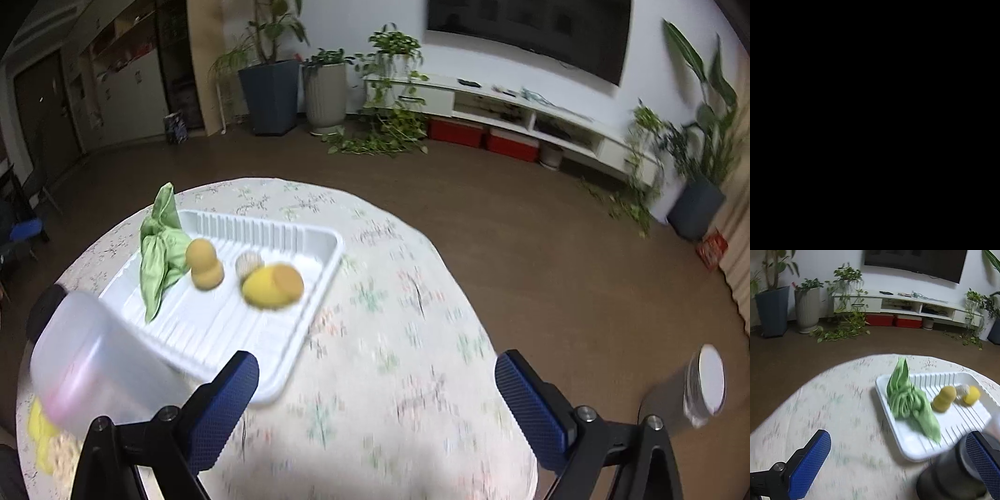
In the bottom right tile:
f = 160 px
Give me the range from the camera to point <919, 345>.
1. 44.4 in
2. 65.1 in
2. 65.1 in
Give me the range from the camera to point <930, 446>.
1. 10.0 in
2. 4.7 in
1. 10.0 in
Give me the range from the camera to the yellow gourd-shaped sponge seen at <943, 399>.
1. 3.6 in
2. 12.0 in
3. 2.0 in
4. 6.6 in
2. 12.0 in
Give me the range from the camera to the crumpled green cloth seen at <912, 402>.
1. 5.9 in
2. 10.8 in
2. 10.8 in
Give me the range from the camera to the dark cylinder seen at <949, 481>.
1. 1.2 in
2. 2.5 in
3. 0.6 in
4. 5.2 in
4. 5.2 in
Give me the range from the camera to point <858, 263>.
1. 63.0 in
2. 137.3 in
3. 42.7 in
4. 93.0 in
1. 63.0 in
